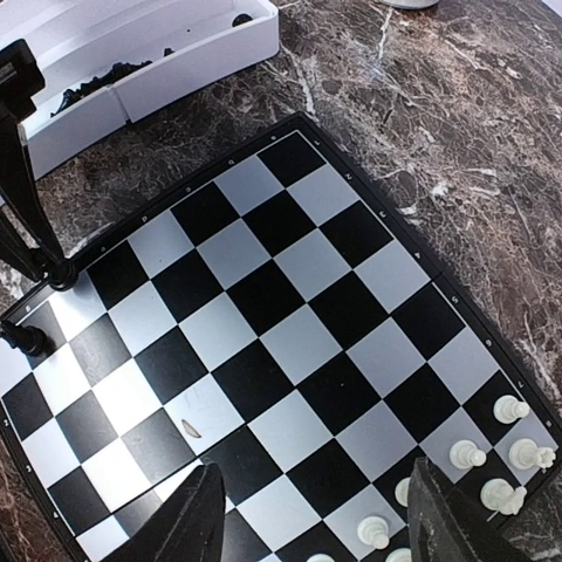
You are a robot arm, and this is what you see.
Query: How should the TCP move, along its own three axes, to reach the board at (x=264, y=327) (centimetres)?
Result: left: 2.7, down: 2.4 and forward: 11.6
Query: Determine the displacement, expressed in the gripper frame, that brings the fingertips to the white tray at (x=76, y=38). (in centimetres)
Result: left: 23.3, up: 17.5 and forward: 30.4
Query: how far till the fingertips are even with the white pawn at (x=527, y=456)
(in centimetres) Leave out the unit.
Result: 6.3
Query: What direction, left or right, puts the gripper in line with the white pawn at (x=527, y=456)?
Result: right
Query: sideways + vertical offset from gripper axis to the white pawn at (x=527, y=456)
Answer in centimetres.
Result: right: 11.4 and down: 7.6
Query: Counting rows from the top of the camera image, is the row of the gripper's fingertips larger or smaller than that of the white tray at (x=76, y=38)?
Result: larger
